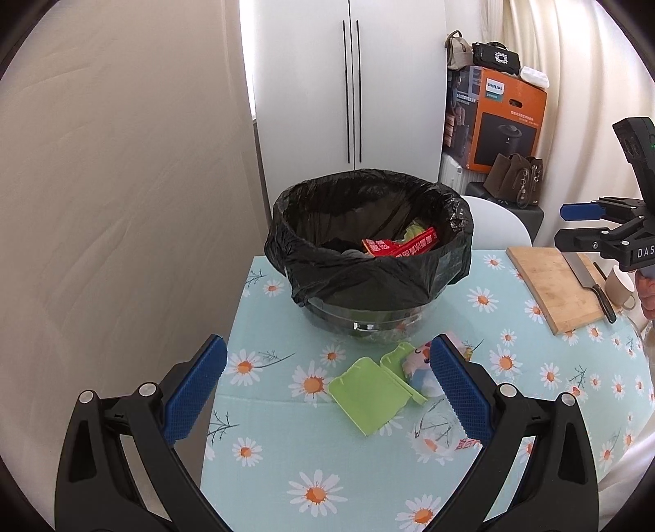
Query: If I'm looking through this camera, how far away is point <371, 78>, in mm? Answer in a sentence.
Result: The camera is separated from point <371, 78> by 962 millimeters.
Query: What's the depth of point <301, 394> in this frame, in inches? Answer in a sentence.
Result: The distance from the camera to point <301, 394> is 12.1 inches.
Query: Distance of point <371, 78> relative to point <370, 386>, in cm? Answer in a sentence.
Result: From point <370, 386> to point <371, 78> it is 126.5 centimeters.
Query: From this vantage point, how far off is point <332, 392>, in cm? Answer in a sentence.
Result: From the lens, point <332, 392> is about 27.9 centimeters away.
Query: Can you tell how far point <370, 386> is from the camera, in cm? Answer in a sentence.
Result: Point <370, 386> sits 28.3 centimeters from the camera.
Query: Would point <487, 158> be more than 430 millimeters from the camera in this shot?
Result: Yes.
